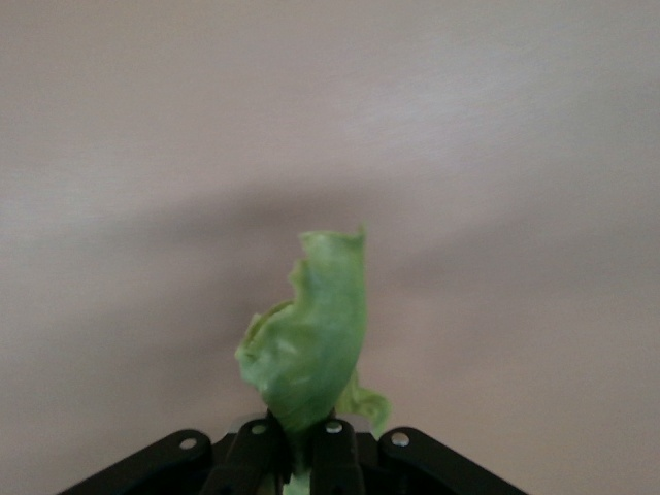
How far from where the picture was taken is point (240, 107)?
0.835 feet

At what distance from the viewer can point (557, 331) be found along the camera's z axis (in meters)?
0.27

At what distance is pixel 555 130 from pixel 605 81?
3.8cm

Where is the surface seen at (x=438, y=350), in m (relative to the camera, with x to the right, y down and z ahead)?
(0.075, 0.071, 0.281)

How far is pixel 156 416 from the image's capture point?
0.31 meters

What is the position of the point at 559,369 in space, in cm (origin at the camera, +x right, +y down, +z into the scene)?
(16.0, 8.5, 27.9)

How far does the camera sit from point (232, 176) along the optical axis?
0.27 metres

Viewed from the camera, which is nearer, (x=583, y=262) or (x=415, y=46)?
(x=415, y=46)

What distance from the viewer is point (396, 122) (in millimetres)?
251

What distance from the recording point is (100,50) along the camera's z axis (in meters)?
0.25

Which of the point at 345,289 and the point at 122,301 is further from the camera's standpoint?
the point at 122,301

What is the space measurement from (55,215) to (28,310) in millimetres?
79

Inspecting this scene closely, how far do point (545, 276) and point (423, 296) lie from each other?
0.268 feet

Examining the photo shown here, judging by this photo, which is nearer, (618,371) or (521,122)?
(521,122)

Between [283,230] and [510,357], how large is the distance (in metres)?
0.18

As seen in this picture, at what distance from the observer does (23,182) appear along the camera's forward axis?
274 millimetres

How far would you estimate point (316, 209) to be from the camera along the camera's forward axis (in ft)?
0.87

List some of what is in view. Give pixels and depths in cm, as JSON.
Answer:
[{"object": "leaf", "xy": [308, 329], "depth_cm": 12.0}]
